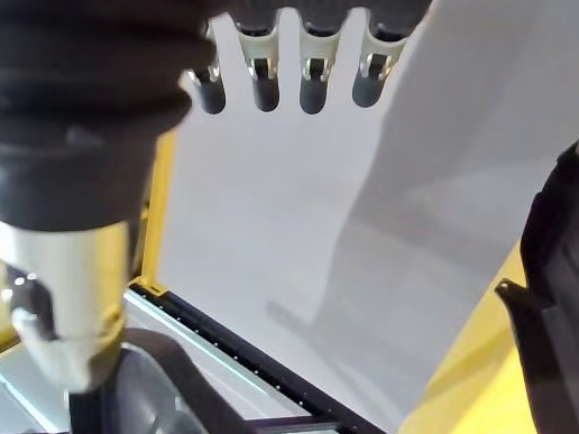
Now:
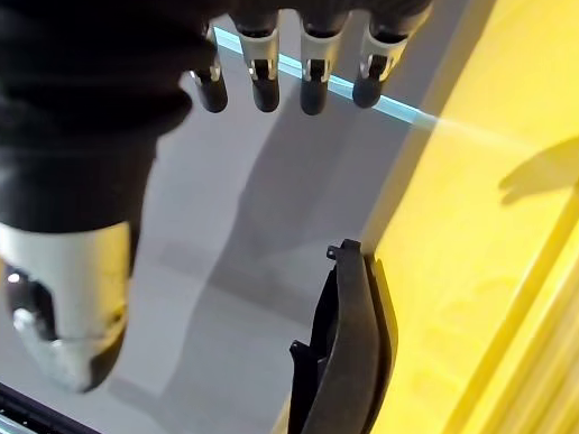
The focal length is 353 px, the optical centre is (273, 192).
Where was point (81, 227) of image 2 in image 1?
on the gripper
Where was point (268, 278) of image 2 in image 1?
[420, 212]
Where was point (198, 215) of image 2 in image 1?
[335, 144]
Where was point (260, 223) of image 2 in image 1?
[409, 148]
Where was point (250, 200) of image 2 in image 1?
[396, 121]
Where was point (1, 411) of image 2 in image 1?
[178, 318]
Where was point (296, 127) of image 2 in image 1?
[458, 19]
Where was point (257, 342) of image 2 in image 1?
[407, 281]
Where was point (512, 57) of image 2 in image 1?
out of view
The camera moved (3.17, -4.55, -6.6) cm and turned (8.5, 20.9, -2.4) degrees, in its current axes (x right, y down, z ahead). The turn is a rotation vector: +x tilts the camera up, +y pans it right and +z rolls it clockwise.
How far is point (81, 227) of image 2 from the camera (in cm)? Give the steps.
In image 1: it moves with the camera, so can't triangulate
Depth: about 6.4 cm
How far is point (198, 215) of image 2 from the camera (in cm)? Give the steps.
In image 1: (335, 144)
Lens distortion: small
Corrected for the turn = (335, 144) rotated by (-8.5, -20.9, 2.4) degrees = (205, 197)
Shift in y = 197 - 215 = -18 px
Pixels from centre = 197 - 192 = 5 px
Depth = (focal length * move down - pixels from centre * move ahead) / shift = (353 * (-4.55) - 5 * (-6.6)) / (-18) = (-1606.15 - (-33)) / (-18) = -1573.15 / (-18) = 87.4 cm
